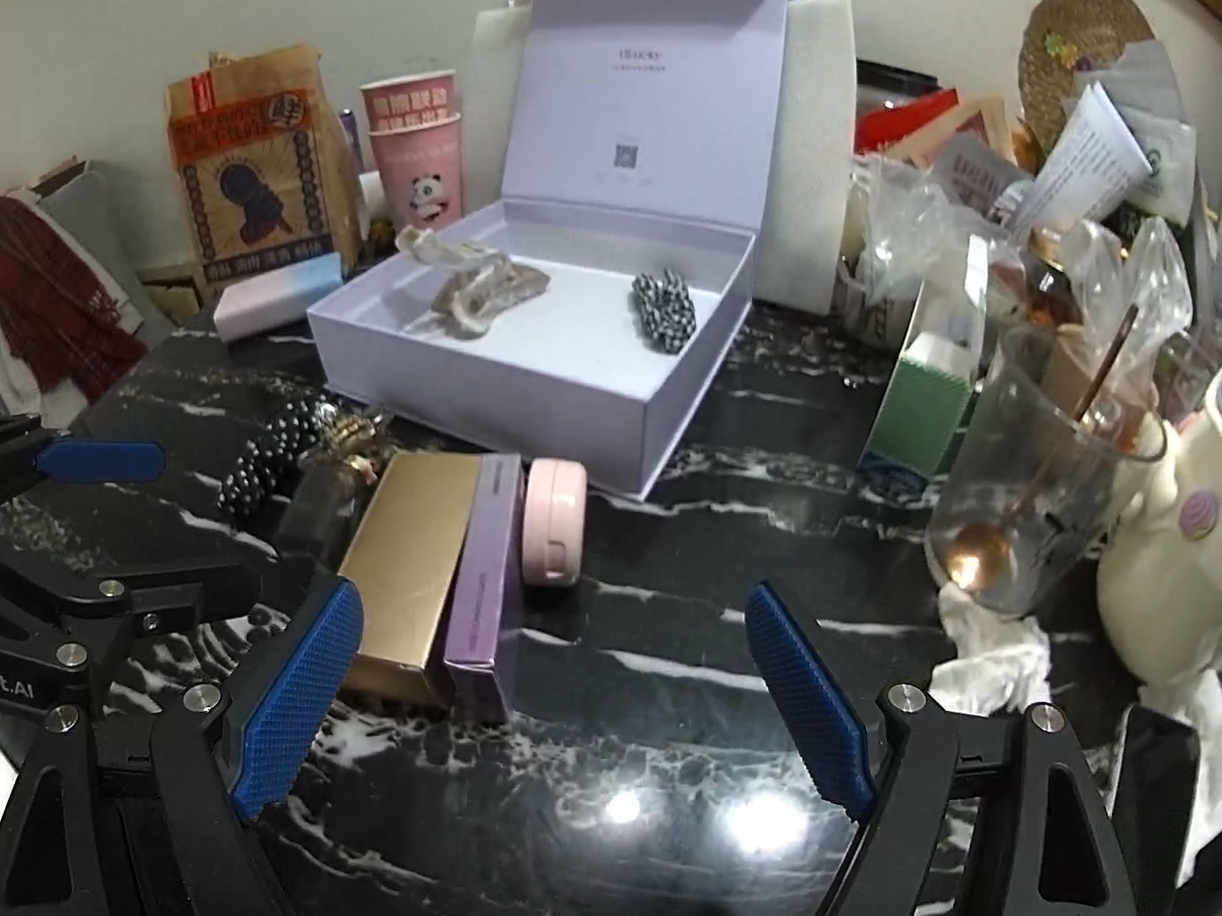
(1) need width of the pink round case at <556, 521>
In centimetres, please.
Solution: 2.2 cm
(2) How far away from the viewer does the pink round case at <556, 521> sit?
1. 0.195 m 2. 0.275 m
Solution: 1
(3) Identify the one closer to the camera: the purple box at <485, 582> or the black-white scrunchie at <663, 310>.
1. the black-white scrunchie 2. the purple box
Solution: 2
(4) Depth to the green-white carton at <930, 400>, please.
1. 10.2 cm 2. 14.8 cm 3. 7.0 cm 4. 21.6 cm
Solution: 4
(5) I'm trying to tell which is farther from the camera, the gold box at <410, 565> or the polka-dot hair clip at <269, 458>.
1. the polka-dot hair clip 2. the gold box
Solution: 1
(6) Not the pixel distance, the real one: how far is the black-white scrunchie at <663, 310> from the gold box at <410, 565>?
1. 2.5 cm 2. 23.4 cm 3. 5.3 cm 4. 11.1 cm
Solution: 2
